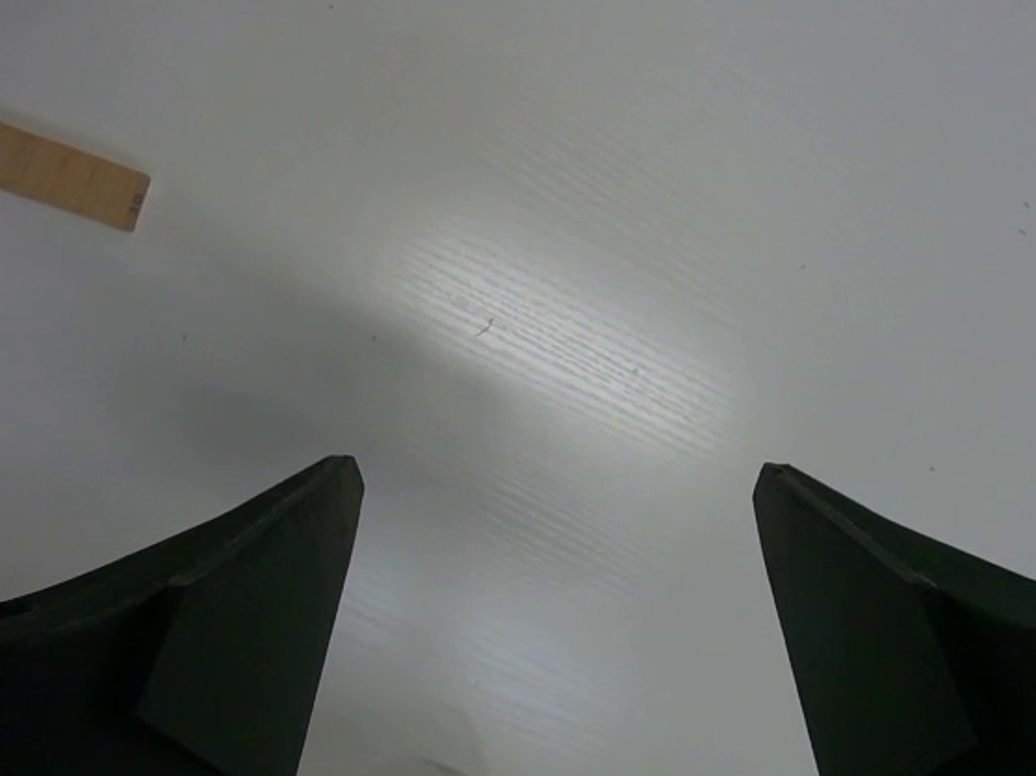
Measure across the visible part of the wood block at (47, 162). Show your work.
Actual span ~ 2.4 cm
Endpoints: (35, 199), (55, 141)
Span in pixels = sqrt((55 - 35)**2 + (199 - 141)**2) = 61 px
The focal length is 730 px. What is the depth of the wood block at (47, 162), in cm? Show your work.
Distance from the camera = focal length * actual span / span in pixels = 730 * 2.4 / 61 = 28.7 cm
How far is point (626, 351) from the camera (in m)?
0.352
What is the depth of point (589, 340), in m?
0.348
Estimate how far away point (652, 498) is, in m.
0.360
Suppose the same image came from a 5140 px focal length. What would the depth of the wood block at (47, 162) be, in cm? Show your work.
Distance from the camera = focal length * actual span / span in pixels = 5140 * 2.4 / 61 = 202.2 cm
